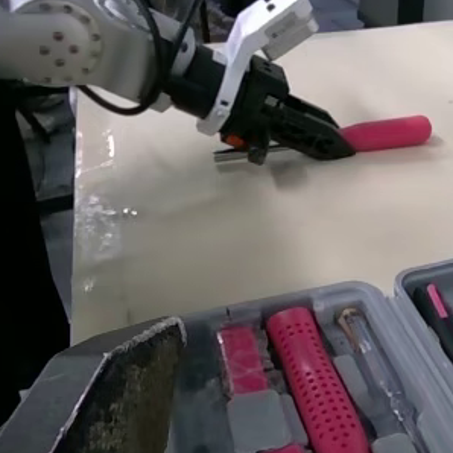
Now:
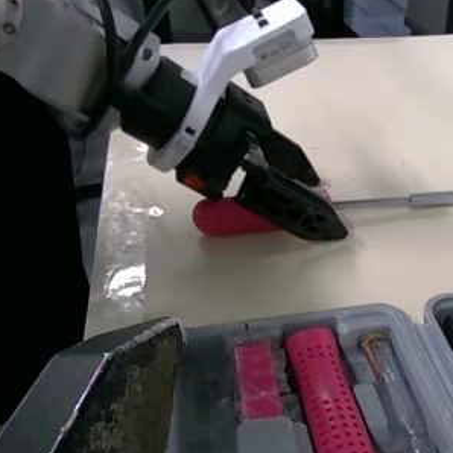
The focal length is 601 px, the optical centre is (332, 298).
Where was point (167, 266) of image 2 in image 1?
[148, 262]
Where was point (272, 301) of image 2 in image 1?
[250, 287]
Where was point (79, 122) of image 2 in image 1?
moved
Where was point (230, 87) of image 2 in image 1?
moved
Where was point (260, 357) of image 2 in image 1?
[243, 339]
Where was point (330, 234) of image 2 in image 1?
moved
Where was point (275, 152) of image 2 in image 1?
moved
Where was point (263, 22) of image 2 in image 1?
moved
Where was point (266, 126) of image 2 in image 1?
moved
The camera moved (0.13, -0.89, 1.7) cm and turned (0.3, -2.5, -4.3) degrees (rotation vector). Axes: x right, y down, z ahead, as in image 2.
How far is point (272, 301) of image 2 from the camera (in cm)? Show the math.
Match in image 1: (250, 287)
Lens distortion: small
Without the rotation = (250, 287) rotated by (-0.3, 2.5, 4.3) degrees = (277, 285)
Disparity in y = 285 - 301 = -16 px
Pixels from centre = 285 - 298 = -13 px
Depth = (focal length * move down - pixels from centre * move ahead) / disparity = (601 * (-0.89) - (-13) * 1.7) / (-16) = (-534.89 - (-22.1)) / (-16) = -512.79 / (-16) = 32.0 cm
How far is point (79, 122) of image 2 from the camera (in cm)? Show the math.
Match in image 1: it moved, so can't triangulate
Depth ≈ 31.7 cm
